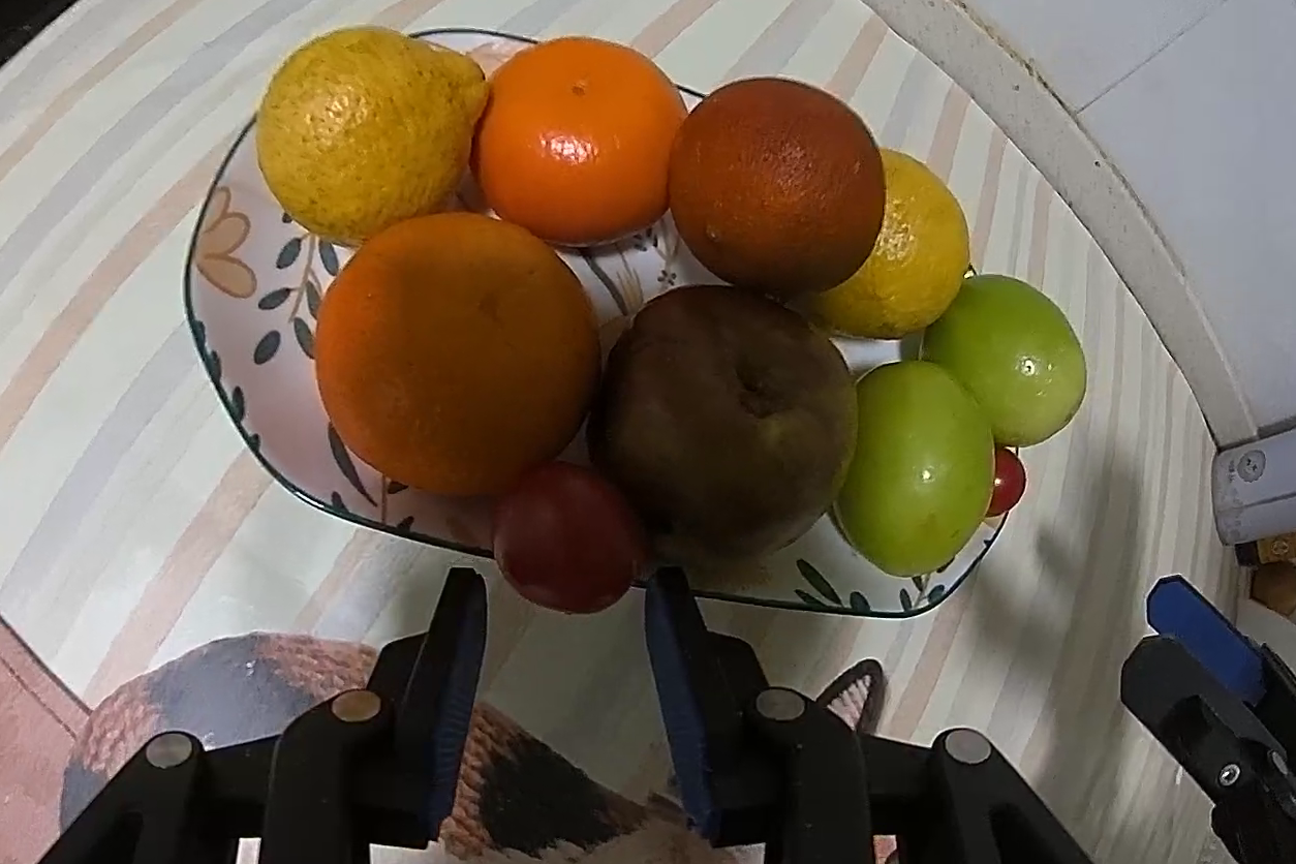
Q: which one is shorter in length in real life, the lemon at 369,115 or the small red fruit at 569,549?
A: The small red fruit.
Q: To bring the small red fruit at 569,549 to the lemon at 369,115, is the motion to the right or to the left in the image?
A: Left.
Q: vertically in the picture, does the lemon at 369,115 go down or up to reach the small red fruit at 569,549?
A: Down.
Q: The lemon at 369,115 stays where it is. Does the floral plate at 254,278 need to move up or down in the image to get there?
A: Up.
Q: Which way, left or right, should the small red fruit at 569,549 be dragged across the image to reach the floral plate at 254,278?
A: Left.
